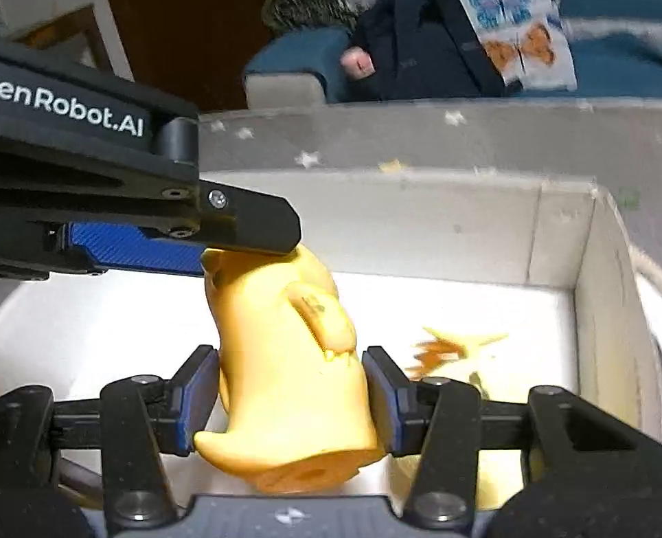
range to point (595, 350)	8 inches.
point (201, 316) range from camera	12 inches.
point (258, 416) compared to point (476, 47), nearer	Point (258, 416).
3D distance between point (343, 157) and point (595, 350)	12 inches.
